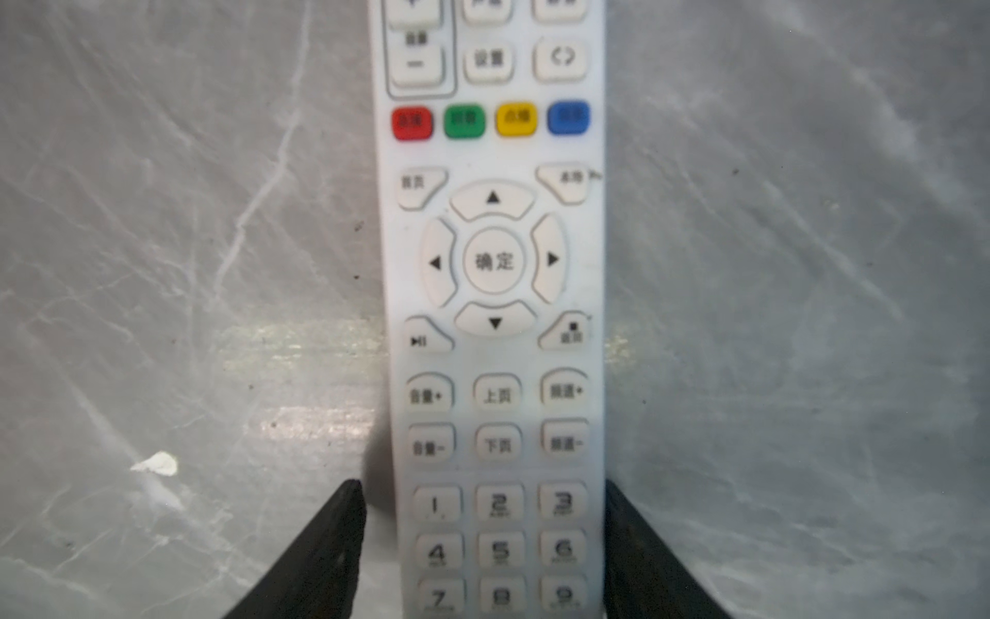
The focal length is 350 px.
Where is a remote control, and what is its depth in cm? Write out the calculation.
Pixel: (490, 71)
Edge pixels: (386, 309), (602, 308)
Size in the image = √((602 - 386)² + (309 - 308)²) = 216 px
Real size ≈ 4.7 cm
Distance from the camera = focal length × real size / size in the image = 350 × 4.7 / 216 = 7.6 cm
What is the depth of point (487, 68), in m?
0.07
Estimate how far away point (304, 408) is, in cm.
9.8
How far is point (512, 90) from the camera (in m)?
0.07
